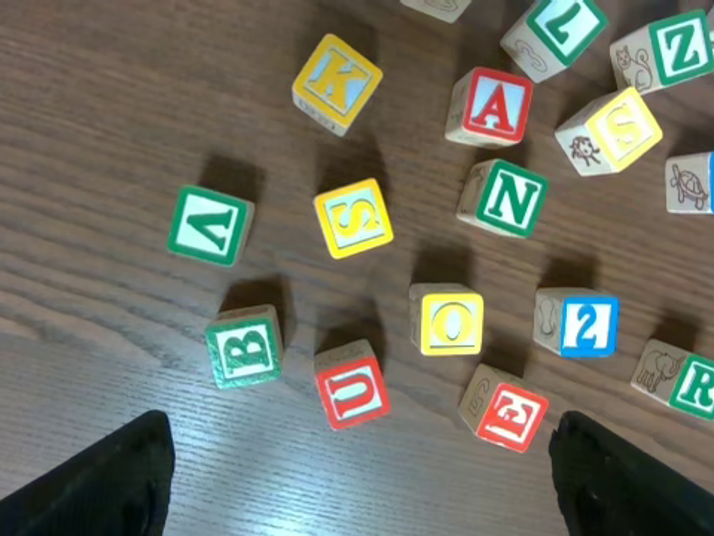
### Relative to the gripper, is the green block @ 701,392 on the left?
No.

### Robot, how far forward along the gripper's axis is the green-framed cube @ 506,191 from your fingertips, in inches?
About 5.8in.

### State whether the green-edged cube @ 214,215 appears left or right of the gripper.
Left.

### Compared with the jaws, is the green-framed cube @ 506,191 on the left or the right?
Right.

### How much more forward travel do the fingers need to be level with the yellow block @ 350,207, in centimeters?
About 13.8cm.

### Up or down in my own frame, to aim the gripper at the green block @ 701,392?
Down.

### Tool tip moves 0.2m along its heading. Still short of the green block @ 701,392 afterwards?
No.

